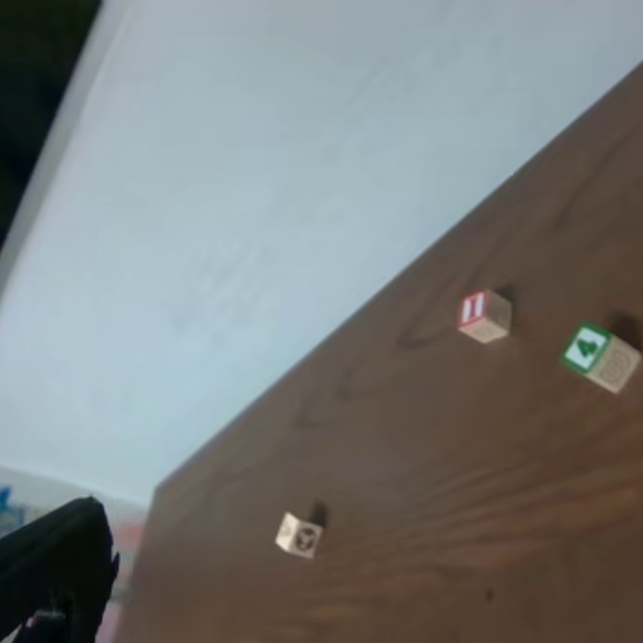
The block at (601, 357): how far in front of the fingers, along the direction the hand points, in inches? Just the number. 9.6
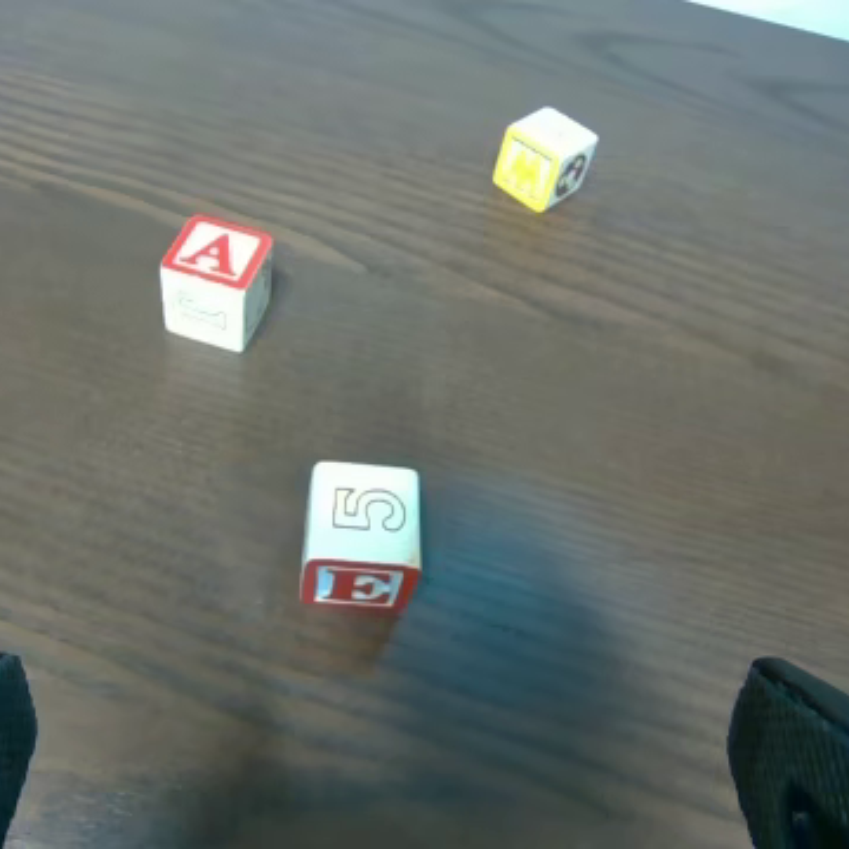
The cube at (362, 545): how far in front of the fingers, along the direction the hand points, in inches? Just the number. 3.7
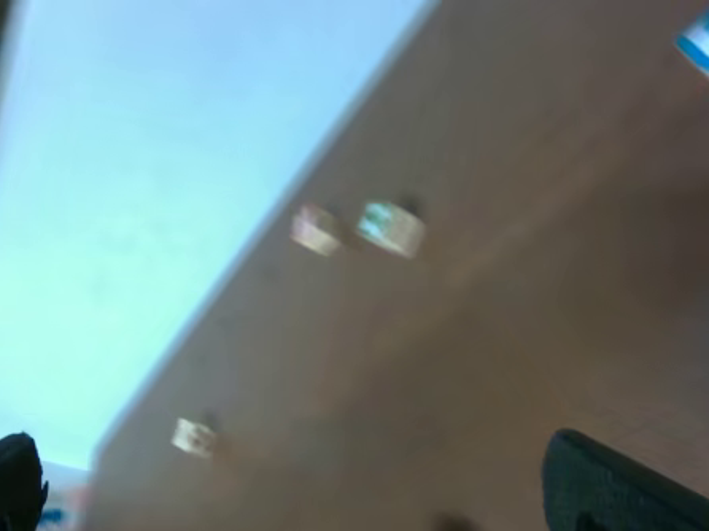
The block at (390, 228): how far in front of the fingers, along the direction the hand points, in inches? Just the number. 12.0
